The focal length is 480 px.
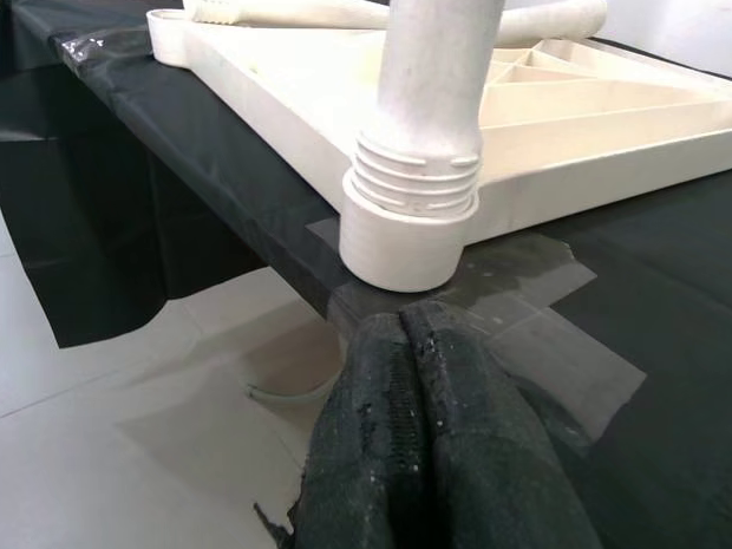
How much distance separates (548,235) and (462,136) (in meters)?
0.114

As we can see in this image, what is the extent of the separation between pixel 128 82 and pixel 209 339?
0.789 metres

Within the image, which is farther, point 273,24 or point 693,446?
point 273,24

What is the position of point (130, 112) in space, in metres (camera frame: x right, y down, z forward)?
(-0.162, -0.112, 0.335)

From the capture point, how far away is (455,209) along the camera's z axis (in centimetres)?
17.8

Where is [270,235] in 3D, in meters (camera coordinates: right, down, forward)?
(-0.044, -0.018, 0.223)

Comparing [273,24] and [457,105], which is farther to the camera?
[273,24]

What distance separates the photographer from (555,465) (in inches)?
2.35

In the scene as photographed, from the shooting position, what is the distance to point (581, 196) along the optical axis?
25.8cm

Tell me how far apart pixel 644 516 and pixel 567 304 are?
83mm

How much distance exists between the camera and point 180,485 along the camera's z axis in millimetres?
812

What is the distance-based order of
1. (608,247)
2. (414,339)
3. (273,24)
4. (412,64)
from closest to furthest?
(414,339)
(412,64)
(608,247)
(273,24)

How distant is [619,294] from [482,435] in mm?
173

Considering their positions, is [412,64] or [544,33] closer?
[412,64]

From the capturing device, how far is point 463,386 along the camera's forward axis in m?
0.067

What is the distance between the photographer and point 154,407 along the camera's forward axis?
3.016ft

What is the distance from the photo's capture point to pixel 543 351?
0.174m

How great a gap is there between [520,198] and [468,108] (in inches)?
3.24

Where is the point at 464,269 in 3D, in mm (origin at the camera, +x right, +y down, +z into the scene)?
(45, -2, 221)

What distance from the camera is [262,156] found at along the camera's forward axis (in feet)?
0.937

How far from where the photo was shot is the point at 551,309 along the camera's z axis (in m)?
0.193

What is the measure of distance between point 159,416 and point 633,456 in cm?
91.5

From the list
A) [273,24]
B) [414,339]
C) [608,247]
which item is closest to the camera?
[414,339]
